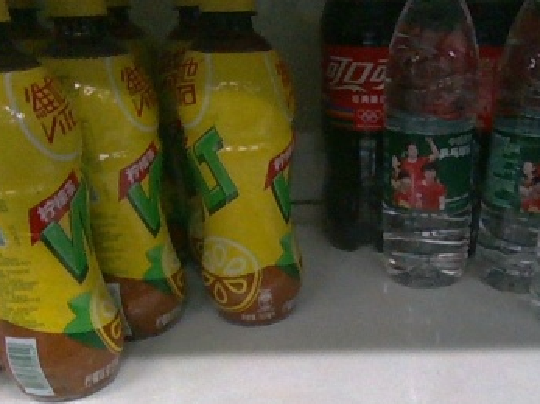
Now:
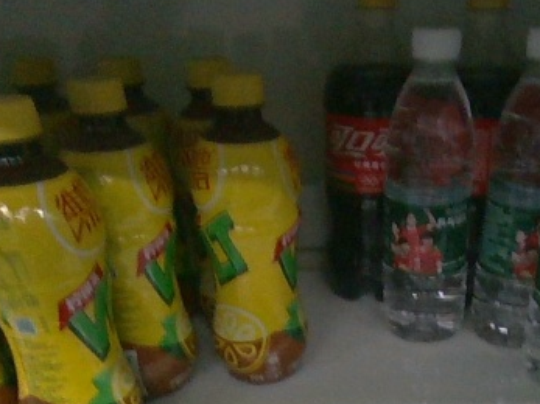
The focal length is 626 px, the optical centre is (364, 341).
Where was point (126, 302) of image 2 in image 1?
[108, 228]
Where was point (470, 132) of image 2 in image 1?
[475, 55]
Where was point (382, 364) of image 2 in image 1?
[381, 307]
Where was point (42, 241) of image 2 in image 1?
[10, 137]
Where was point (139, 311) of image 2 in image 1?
[122, 239]
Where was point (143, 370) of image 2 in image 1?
[127, 306]
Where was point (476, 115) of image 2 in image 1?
[481, 42]
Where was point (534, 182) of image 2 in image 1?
out of view
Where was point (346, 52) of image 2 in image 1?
out of view
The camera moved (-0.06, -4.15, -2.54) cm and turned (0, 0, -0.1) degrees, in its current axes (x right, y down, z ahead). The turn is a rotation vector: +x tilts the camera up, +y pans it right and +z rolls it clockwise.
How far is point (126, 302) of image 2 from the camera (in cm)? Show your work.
Match in image 1: (108, 228)
Lens distortion: small
Without the rotation = (108, 228) rotated by (0, 0, 0.1) degrees = (108, 228)
Disparity in y = 228 - 302 = -74 px
Pixels from centre = 228 - 341 = -113 px
Depth = (focal length × move down - pixels from centre × move ahead) / disparity = (626 × (-4.15) - (-113) × (-2.54)) / (-74) = (-2597.9 - 287.02) / (-74) = -2884.92 / (-74) = 39.0 cm
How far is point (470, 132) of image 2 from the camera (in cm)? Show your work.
Match in image 1: (475, 55)
Lens distortion: small
Without the rotation = (475, 55) rotated by (0, 0, 0.1) degrees = (475, 55)
Disparity in y = 55 - 132 = -77 px
Pixels from centre = 55 - 341 = -286 px
Depth = (focal length × move down - pixels from centre × move ahead) / disparity = (626 × (-4.15) - (-286) × (-2.54)) / (-77) = (-2597.9 - 726.44) / (-77) = -3324.34 / (-77) = 43.2 cm
